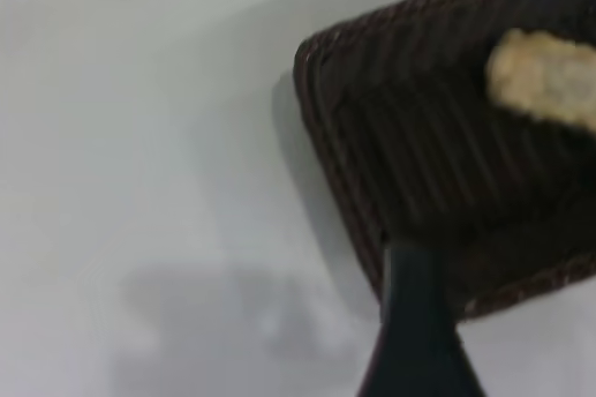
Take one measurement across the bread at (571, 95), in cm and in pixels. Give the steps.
Real size ≈ 5.8 cm
Endpoints: (562, 123), (589, 46)
Apparent size = sqrt((589 - 562)^2 + (123 - 46)^2) = 82 px
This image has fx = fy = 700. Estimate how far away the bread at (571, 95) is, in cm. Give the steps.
Depth = focal length * real size / apparent size = 700 * 5.8 / 82 = 49.5 cm
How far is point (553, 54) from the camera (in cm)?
50.4
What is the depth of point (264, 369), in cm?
49.6
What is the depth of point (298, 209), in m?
0.522
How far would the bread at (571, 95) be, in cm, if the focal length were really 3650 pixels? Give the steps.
Depth = focal length * real size / apparent size = 3650 * 5.8 / 82 = 258.2 cm
